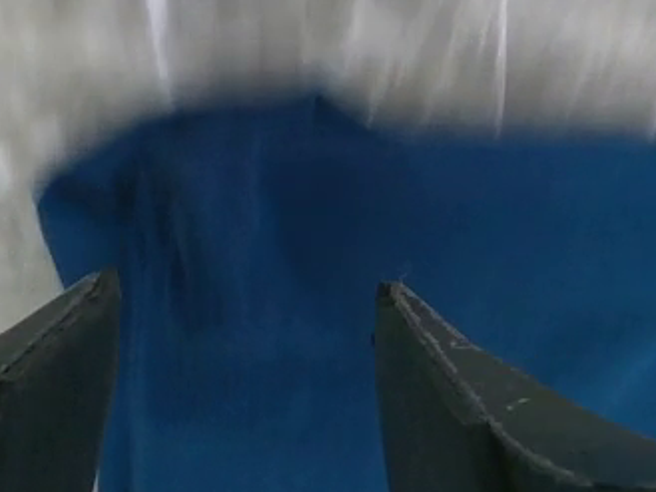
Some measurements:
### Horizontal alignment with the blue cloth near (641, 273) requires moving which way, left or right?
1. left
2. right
2. right

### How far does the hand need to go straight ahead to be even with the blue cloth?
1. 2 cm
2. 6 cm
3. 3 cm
2. 6 cm

